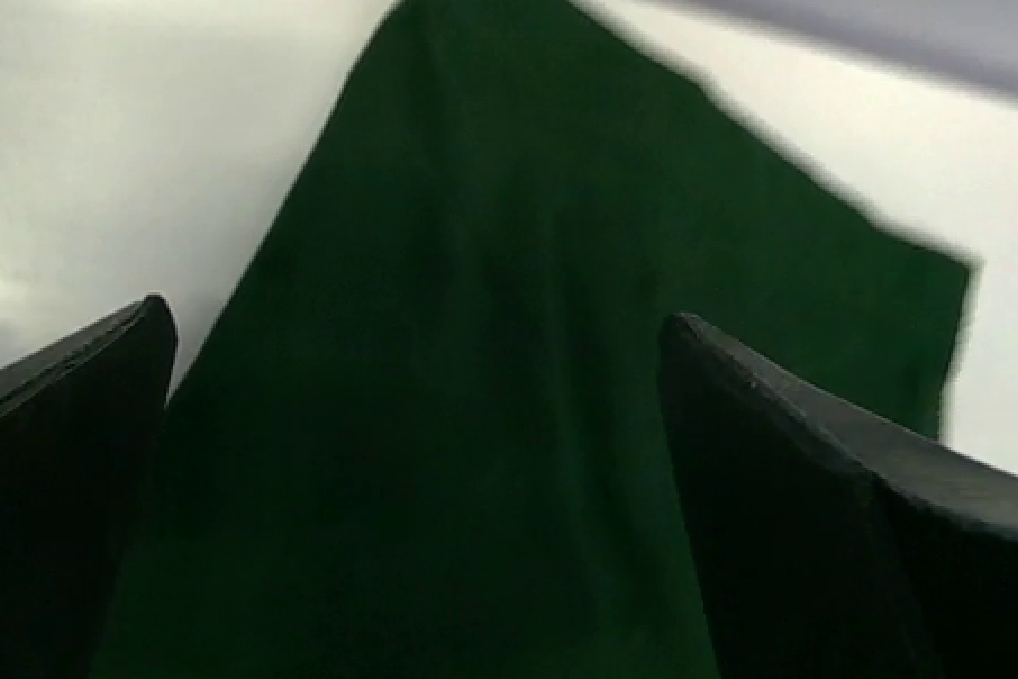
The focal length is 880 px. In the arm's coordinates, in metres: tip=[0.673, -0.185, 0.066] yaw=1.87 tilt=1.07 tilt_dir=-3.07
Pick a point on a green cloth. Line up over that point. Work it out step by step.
Green cloth: pixel (414, 549)
Spot straight below the gripper: (346, 332)
Gap right in the picture ≈ 0.018 m
Gap up in the picture ≈ -0.047 m
Picture right, in the arm's axes = (cos(yaw), sin(yaw)) = (cos(1.87), sin(1.87)) = (-0.295, 0.956)
Picture up, in the arm's axes = (-sin(yaw), cos(yaw)) = (-0.956, -0.295)
Move = gap right × picture right + gap up × picture up = 0.018 × (-0.295, 0.956) + (-0.047) × (-0.956, -0.295) = (0.040, 0.031) m
New position = tip + move = (0.673, -0.185) + (0.040, 0.031) = (0.713, -0.154) m
Length of the move = √(0.040² + 0.031²) = 0.051 m
Lined up before the move (within 0.02 m)? 0.051 ≥ 0.02, so no
